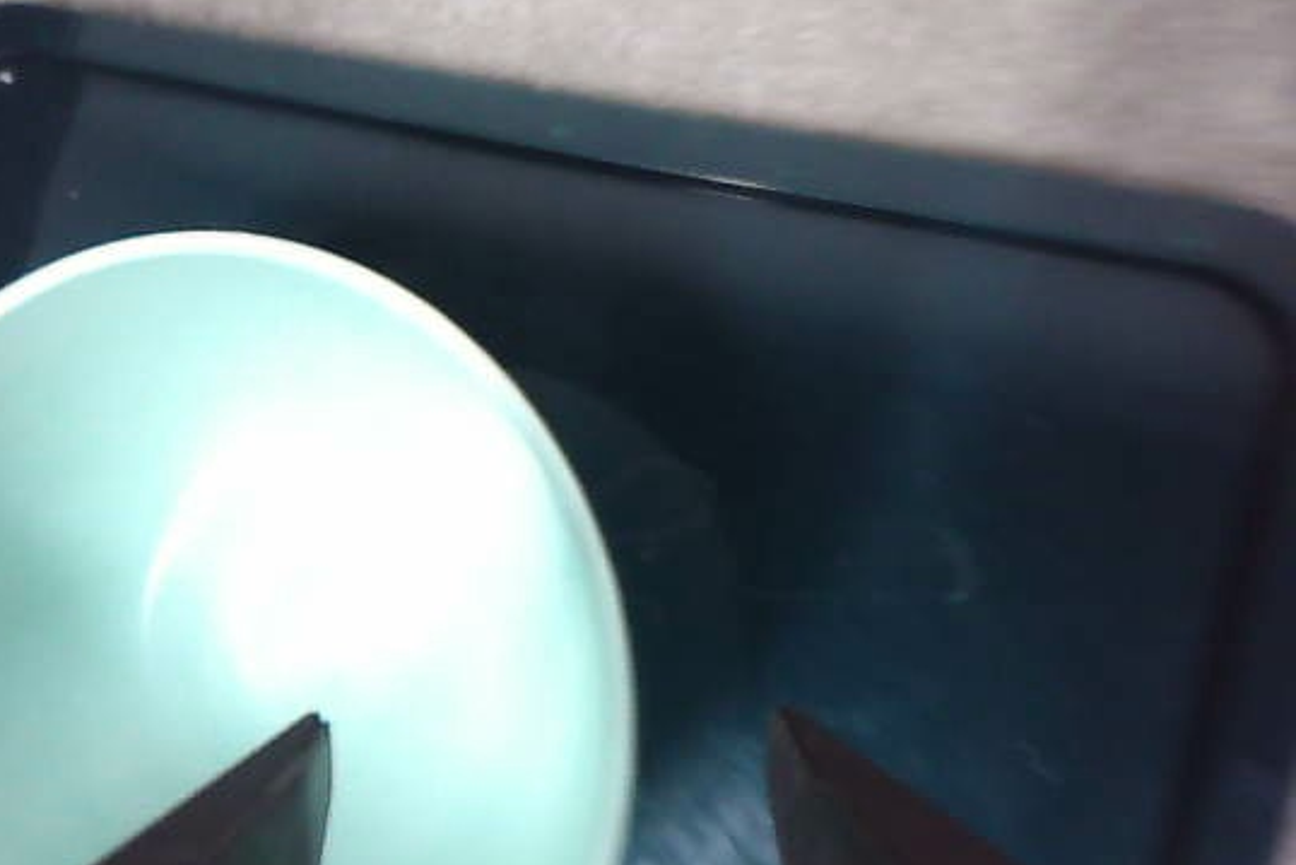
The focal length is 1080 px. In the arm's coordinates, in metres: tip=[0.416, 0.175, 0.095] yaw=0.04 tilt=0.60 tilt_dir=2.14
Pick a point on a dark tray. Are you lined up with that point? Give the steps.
Dark tray: pixel (923, 430)
Going straight down, the gripper lands at: (584, 737)
Error right in the image: about 0.042 m
Error up in the image: about 0.045 m
Image right, in the arm's axes = (cos(yaw), sin(yaw)) = (cos(0.04), sin(0.04)) = (0.999, 0.040)
Image up, in the arm's axes = (-sin(yaw), cos(yaw)) = (-0.040, 0.999)
Move = error right * image right + error up * image up = 0.042 * (0.999, 0.040) + 0.045 * (-0.040, 0.999) = (0.040, 0.047) m
New position = tip + move = (0.416, 0.175) + (0.040, 0.047) = (0.456, 0.222) m
Distance to move = sqrt(0.040^2 + 0.047^2) = 0.062 m
Lined up (within 0.02 m)? 0.062 >= 0.02, so no
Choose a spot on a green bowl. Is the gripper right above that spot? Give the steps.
Green bowl: pixel (201, 490)
Going straight down, the gripper lands at: (584, 737)
Error right in the image: about -0.080 m
Error up in the image: about 0.037 m
Image right, in the arm's axes = (cos(yaw), sin(yaw)) = (cos(0.04), sin(0.04)) = (0.999, 0.040)
Image up, in the arm's axes = (-sin(yaw), cos(yaw)) = (-0.040, 0.999)
Move = error right * image right + error up * image up = -0.080 * (0.999, 0.040) + 0.037 * (-0.040, 0.999) = (-0.081, 0.034) m
New position = tip + move = (0.416, 0.175) + (-0.081, 0.034) = (0.335, 0.209) m
Distance to move = sqrt((-0.081)^2 + 0.034^2) = 0.088 m
Lined up (within 0.02 m)? 0.088 >= 0.02, so no
